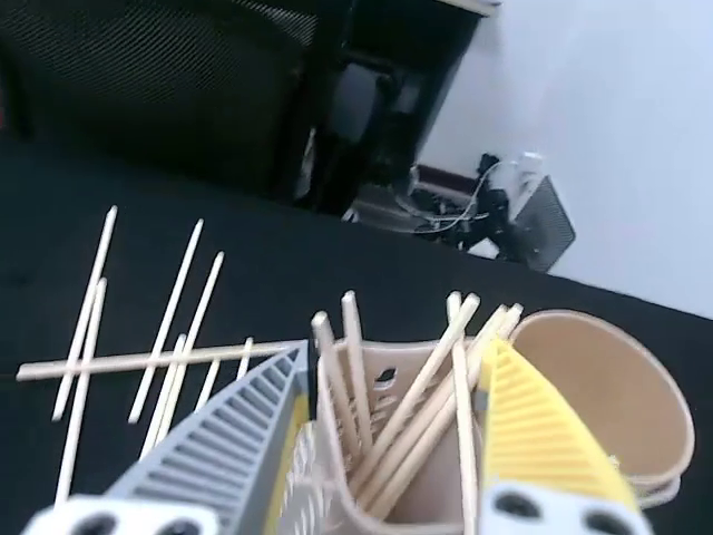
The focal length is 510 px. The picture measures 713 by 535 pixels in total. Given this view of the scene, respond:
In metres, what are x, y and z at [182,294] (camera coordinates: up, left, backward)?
(-0.027, 0.128, -0.400)

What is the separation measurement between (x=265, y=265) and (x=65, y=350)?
167 mm

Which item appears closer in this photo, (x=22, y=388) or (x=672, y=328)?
(x=22, y=388)

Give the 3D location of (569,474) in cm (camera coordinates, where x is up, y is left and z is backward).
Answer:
(-3.6, -3.8, -8.6)

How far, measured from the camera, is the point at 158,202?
46.2 centimetres

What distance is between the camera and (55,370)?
0.331m

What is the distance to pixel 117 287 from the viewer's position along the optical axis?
0.388 m

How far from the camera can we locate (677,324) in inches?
21.66

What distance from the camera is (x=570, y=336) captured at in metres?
0.227

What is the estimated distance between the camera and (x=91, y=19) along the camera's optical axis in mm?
466

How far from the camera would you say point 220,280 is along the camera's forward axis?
1.380ft

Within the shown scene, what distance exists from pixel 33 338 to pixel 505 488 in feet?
1.158

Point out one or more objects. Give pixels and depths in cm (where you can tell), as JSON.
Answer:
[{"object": "basket", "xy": [379, 385]}, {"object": "cups", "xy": [602, 389], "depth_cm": 22.9}]

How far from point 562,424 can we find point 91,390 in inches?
12.29

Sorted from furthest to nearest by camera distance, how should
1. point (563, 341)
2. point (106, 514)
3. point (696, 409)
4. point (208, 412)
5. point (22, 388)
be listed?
point (696, 409) → point (22, 388) → point (563, 341) → point (208, 412) → point (106, 514)

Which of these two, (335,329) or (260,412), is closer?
(260,412)

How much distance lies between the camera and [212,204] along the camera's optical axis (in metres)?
0.481

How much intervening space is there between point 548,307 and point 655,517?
0.662ft
